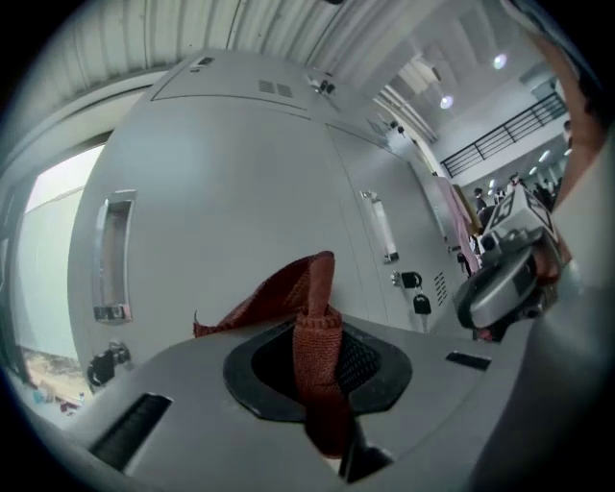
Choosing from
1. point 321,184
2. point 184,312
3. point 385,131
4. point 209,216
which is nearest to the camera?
point 184,312

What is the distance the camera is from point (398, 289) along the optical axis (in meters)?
0.174

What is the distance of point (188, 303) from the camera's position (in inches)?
3.11

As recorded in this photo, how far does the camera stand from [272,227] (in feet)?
0.398

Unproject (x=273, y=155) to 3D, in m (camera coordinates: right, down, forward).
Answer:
(-0.040, -0.099, 0.143)

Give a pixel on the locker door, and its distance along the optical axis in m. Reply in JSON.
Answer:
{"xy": [222, 193], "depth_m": 0.109}

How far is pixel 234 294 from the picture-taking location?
9.5 centimetres

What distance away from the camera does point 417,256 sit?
22.0 centimetres

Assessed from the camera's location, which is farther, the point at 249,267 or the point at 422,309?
the point at 422,309

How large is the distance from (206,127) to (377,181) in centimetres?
25.5

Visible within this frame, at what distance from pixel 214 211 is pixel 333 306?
5.15 inches

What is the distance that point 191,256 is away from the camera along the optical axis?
0.088m

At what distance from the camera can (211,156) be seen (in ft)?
0.368

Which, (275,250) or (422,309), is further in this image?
(422,309)

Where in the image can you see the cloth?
(289, 293)

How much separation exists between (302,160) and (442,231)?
42.8 centimetres

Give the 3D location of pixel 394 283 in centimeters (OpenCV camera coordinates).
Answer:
(11.1, 5.2, 17.2)

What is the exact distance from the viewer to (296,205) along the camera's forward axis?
5.43 inches

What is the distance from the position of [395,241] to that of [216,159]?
245mm
